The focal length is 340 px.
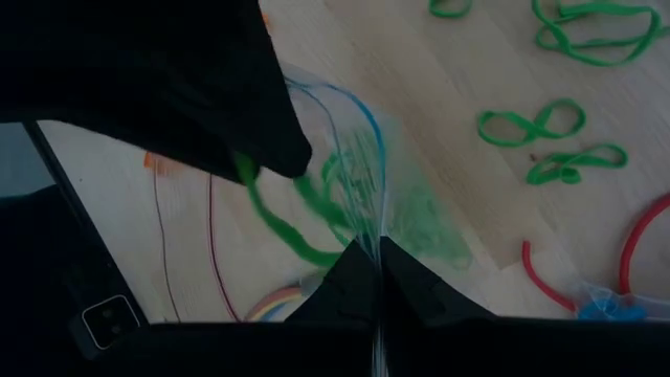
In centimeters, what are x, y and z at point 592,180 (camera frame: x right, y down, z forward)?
(16.7, -0.7, 22.1)

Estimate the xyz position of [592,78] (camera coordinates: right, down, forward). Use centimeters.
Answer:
(16.2, -7.2, 21.5)

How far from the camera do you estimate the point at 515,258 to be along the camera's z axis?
241 mm

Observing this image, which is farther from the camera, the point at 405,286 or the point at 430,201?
the point at 430,201

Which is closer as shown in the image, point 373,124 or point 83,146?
point 373,124

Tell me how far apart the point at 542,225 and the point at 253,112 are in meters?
0.225

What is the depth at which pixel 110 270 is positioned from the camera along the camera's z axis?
364 mm

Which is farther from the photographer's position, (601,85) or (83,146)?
(83,146)

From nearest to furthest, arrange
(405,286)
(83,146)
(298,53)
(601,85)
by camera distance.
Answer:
(405,286) → (601,85) → (298,53) → (83,146)

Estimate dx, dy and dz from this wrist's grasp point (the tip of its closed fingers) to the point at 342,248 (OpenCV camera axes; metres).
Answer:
(-0.006, 0.029, 0.172)

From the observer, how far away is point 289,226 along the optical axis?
294mm

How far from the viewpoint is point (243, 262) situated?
31.3 cm

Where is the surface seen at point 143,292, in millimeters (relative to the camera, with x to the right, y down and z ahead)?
(-204, 108, 357)

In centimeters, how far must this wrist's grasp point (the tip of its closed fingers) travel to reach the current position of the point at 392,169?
15.9

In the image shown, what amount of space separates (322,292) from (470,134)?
0.208 m

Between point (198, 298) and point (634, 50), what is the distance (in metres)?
0.393

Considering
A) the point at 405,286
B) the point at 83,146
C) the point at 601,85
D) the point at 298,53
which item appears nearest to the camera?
the point at 405,286

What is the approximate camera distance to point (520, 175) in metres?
0.234

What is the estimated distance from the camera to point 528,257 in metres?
0.237

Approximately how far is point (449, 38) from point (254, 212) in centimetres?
20.8

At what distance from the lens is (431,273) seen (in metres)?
0.072

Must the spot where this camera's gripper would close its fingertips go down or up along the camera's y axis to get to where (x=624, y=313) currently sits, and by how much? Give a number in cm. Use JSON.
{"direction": "down", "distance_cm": 5.6}

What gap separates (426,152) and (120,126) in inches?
8.00

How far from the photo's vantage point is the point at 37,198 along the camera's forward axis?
0.387 m

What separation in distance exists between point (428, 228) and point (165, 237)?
0.835 feet

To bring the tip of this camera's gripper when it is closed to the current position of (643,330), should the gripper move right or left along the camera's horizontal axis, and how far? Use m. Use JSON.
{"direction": "right", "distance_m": 0.020}

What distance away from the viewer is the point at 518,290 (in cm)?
24.3
